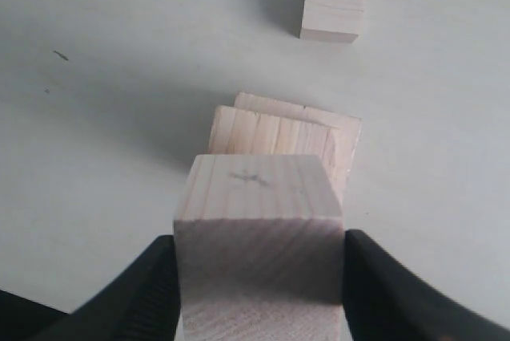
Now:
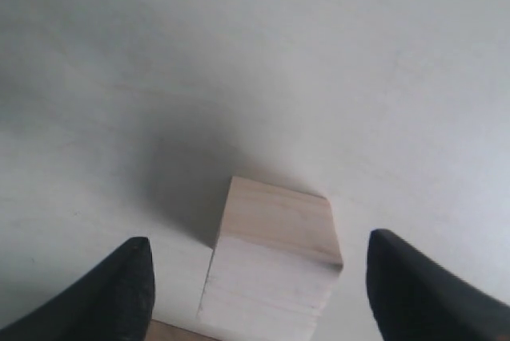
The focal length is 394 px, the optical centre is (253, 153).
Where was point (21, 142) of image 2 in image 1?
out of view
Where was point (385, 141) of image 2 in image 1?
out of view
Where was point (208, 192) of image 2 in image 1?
[295, 2]
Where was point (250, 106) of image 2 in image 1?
out of view
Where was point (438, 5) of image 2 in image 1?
out of view
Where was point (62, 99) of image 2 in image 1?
out of view
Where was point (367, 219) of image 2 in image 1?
[381, 1]
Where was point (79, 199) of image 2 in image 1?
[228, 20]
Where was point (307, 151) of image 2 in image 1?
out of view
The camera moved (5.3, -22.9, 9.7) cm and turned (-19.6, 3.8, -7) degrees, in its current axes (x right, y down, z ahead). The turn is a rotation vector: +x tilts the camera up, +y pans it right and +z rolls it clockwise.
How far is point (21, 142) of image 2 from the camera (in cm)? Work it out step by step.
Same point in image 1: out of view, so can't triangulate
Depth by eye ≈ 15.6 cm
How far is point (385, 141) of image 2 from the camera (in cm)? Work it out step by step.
Same point in image 1: out of view, so can't triangulate
Depth by eye ≈ 14.7 cm
